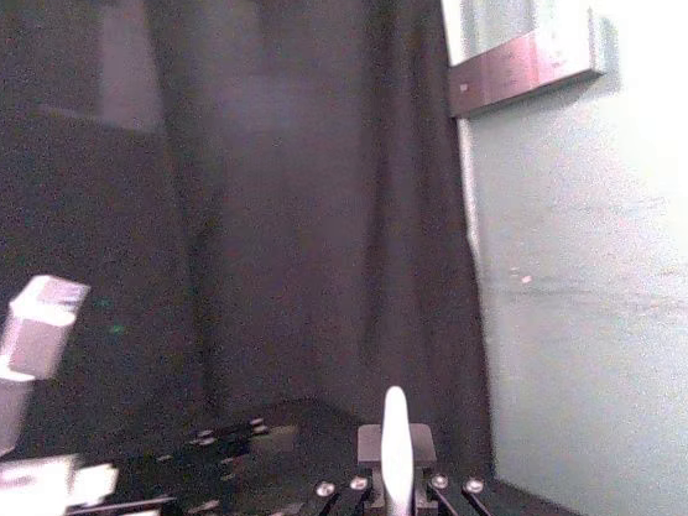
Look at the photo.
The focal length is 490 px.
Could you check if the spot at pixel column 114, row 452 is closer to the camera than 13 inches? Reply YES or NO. NO
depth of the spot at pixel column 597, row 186 27.0 inches.
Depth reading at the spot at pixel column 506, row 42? I'd say 29.1 inches.
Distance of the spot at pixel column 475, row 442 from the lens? The spot at pixel column 475, row 442 sits about 33.4 inches away.
